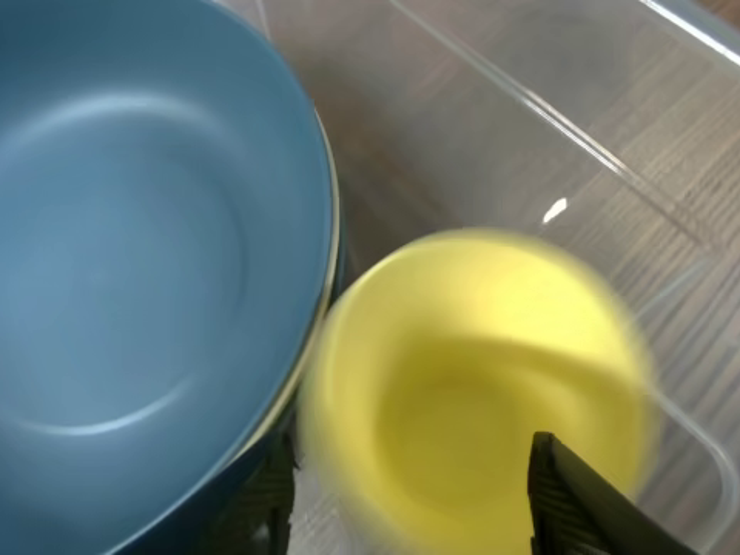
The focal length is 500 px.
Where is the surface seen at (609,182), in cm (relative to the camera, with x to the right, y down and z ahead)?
(11.0, -4.3, 22.0)

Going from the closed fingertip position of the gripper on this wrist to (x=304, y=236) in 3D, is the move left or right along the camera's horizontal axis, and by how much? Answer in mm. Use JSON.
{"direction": "left", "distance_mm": 29}

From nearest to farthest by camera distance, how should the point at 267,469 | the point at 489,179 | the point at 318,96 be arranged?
the point at 267,469 → the point at 489,179 → the point at 318,96

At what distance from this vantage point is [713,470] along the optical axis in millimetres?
181

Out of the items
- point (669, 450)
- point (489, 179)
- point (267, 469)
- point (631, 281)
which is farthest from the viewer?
point (489, 179)

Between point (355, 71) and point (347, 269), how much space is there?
0.345 ft

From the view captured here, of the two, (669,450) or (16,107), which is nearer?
(669,450)

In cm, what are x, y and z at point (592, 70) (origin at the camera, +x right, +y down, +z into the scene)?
(11.0, -10.2, 23.6)

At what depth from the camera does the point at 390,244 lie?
0.225 metres

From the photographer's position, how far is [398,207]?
0.230 metres

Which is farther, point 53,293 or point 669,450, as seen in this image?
point 53,293

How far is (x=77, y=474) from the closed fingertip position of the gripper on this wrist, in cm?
14.3

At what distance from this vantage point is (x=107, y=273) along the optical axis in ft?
0.695

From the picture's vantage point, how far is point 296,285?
170 millimetres

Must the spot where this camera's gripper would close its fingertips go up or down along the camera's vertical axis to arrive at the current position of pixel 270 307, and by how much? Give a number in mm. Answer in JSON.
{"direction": "up", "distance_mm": 23}

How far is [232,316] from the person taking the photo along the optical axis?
0.635 ft

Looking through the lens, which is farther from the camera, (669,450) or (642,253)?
(642,253)

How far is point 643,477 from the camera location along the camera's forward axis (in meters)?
0.185

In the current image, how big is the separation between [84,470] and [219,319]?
0.223 ft

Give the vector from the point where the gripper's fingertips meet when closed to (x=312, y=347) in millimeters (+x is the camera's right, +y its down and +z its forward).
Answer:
(-23, -15, 44)

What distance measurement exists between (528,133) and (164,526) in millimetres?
220

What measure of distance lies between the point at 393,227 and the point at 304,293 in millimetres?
77

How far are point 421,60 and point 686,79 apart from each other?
130 mm

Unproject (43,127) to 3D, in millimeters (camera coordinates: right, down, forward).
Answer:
(-138, -64, 224)

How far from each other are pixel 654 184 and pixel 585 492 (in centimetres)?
19.4

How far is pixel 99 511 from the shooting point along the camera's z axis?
169mm

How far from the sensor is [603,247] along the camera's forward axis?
21.2cm
